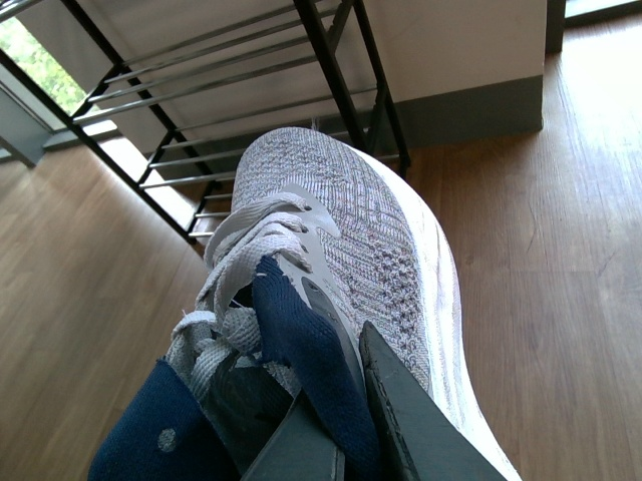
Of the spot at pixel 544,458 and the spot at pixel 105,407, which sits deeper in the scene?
spot at pixel 105,407
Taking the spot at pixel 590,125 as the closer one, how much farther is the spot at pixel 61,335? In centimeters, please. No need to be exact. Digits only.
32
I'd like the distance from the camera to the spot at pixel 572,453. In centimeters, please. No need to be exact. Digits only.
48
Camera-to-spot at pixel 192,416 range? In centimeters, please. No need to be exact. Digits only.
9
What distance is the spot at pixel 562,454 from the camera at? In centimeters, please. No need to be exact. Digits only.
49
